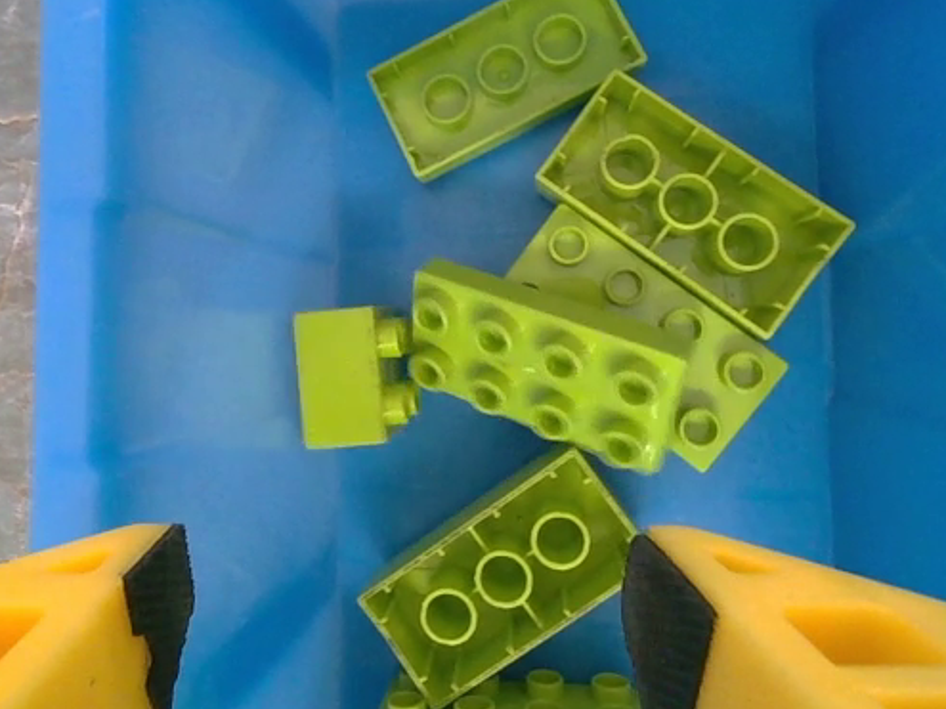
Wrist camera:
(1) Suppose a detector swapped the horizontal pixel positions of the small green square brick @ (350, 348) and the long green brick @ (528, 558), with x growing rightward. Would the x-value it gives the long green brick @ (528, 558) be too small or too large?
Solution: too small
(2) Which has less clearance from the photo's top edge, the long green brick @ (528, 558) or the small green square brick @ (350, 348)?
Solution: the small green square brick
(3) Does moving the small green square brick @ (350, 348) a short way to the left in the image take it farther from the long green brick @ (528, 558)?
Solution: yes
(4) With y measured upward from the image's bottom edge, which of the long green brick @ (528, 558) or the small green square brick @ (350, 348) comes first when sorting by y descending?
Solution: the small green square brick
